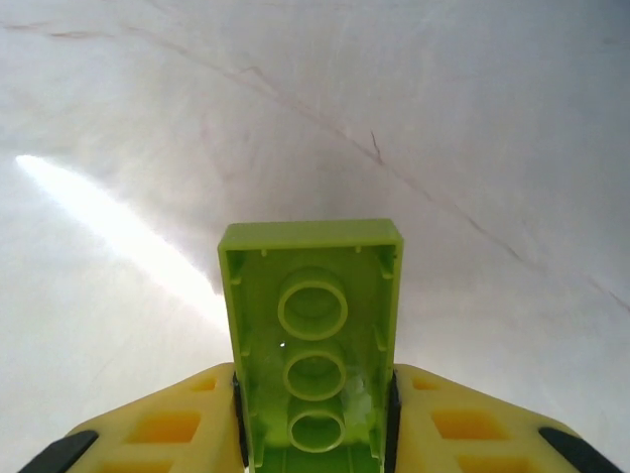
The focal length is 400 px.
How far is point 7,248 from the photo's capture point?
105mm

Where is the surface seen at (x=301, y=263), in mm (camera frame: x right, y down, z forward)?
(-3, 5, 77)

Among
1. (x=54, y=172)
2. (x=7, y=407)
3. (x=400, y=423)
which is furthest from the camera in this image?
(x=7, y=407)

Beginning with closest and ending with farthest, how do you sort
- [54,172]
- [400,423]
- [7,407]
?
[400,423], [54,172], [7,407]

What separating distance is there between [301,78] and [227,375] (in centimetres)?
7.0

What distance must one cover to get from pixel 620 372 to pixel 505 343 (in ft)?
0.143

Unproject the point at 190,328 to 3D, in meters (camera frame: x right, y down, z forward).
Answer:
(-0.037, 0.027, 0.117)

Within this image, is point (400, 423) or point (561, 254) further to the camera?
point (561, 254)

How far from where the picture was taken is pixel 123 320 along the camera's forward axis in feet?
0.377

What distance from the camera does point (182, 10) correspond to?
88mm

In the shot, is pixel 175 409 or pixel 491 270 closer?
pixel 175 409

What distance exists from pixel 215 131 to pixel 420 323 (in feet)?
0.265

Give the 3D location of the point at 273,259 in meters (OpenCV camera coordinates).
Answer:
(-0.008, 0.004, 0.076)

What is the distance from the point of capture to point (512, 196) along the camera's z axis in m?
0.108

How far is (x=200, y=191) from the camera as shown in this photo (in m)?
0.103

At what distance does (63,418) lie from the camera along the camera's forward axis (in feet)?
0.415

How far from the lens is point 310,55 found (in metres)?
0.093

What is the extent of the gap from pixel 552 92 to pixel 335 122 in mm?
55

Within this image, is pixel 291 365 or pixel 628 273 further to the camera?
pixel 628 273

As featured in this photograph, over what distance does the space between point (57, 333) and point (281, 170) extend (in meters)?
0.083

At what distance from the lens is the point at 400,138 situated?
0.101 m

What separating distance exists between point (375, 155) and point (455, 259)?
39mm

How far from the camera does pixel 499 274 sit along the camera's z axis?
0.116 metres
